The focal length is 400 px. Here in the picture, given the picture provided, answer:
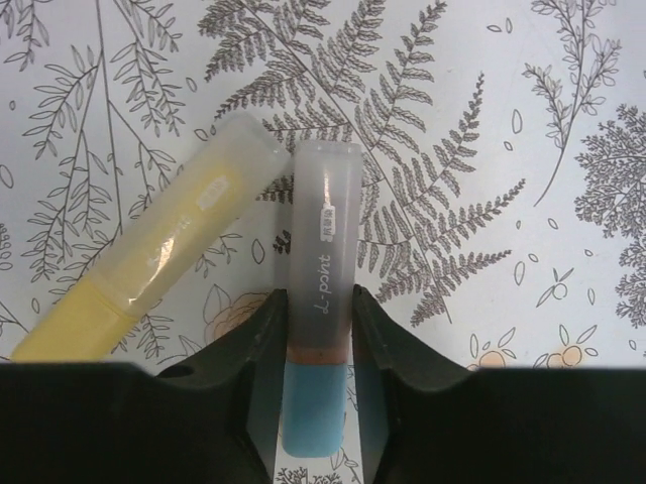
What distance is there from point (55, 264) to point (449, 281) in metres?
0.149

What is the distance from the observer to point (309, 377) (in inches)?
5.48

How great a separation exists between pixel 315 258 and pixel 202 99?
0.068 meters

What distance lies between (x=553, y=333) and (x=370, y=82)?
0.129 metres

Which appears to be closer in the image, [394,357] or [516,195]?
[394,357]

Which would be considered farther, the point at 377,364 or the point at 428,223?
the point at 428,223

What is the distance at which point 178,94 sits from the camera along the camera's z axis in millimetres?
135

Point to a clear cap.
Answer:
(323, 243)

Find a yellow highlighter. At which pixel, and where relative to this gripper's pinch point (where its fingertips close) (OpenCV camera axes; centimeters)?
(162, 258), offset (-5.2, -1.5, -1.9)

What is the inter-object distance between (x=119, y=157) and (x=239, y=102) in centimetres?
4.6

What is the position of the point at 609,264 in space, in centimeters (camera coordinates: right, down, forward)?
(12.0, 0.8, 16.4)

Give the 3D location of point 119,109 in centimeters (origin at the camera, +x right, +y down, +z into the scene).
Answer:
(-7.0, -4.7, 13.4)

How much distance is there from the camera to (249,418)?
66 mm

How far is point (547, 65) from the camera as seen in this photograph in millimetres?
145

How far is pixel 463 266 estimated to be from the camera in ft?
0.519

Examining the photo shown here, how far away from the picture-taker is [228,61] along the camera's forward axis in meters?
0.135

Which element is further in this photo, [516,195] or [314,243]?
[516,195]

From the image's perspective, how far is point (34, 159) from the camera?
135mm

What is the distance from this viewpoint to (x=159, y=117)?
136 mm
